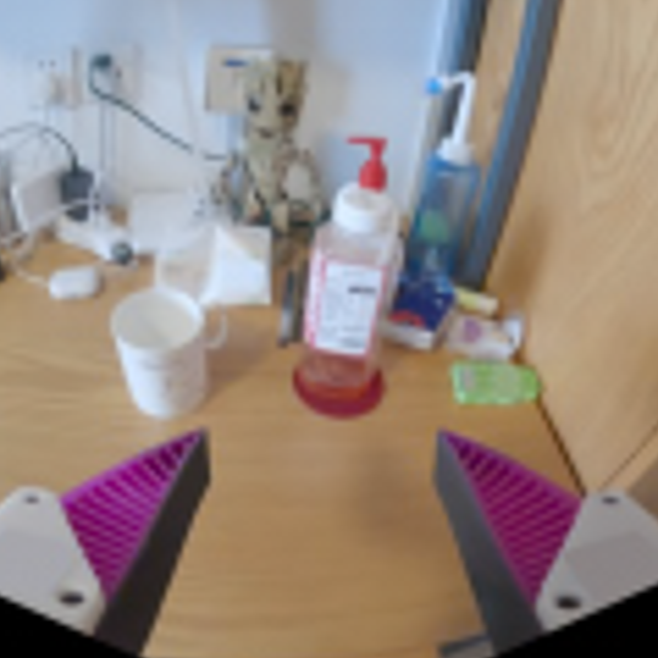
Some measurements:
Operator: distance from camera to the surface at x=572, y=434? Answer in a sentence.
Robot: The camera sees the surface at x=572, y=434 at a depth of 41.1 centimetres.
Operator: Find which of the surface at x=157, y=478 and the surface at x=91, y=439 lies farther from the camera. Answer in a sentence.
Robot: Of the surface at x=157, y=478 and the surface at x=91, y=439, the more distant from the viewpoint is the surface at x=91, y=439.
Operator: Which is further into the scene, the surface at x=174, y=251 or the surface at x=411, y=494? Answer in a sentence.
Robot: When the surface at x=174, y=251 and the surface at x=411, y=494 are compared by camera distance, the farther is the surface at x=174, y=251.
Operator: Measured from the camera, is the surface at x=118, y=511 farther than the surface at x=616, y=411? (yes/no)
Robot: no
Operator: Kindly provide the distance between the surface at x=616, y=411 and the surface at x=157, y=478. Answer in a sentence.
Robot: As the crow flies, the surface at x=616, y=411 to the surface at x=157, y=478 is 36.6 centimetres.
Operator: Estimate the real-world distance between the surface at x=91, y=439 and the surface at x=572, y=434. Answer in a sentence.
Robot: The distance of the surface at x=91, y=439 from the surface at x=572, y=434 is about 43.1 centimetres.
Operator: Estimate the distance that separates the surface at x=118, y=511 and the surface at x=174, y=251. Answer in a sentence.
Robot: The distance separating the surface at x=118, y=511 and the surface at x=174, y=251 is roughly 41.0 centimetres.
